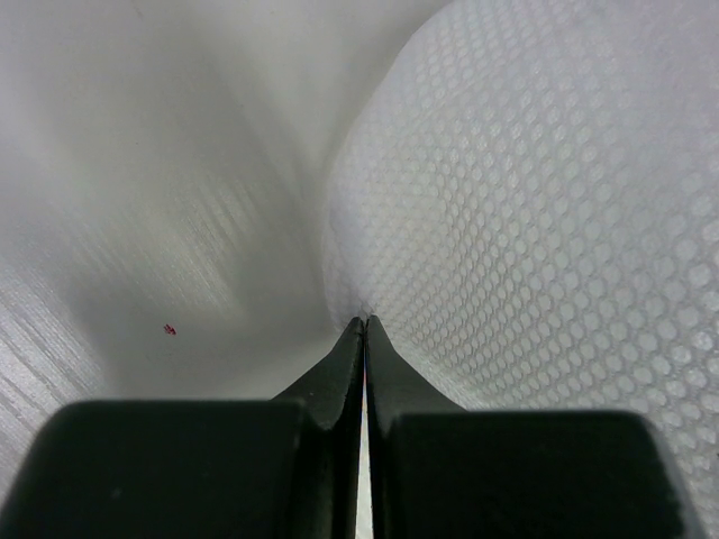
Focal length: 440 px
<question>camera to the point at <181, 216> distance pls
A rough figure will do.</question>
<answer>12 centimeters</answer>
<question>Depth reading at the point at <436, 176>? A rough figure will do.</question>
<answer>15 centimeters</answer>
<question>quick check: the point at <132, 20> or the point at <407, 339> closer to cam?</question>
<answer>the point at <132, 20></answer>
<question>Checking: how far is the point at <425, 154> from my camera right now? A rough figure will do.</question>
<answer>15 centimeters</answer>
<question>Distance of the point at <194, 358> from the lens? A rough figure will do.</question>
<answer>13 centimeters</answer>
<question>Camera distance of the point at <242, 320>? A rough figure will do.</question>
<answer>14 centimeters</answer>
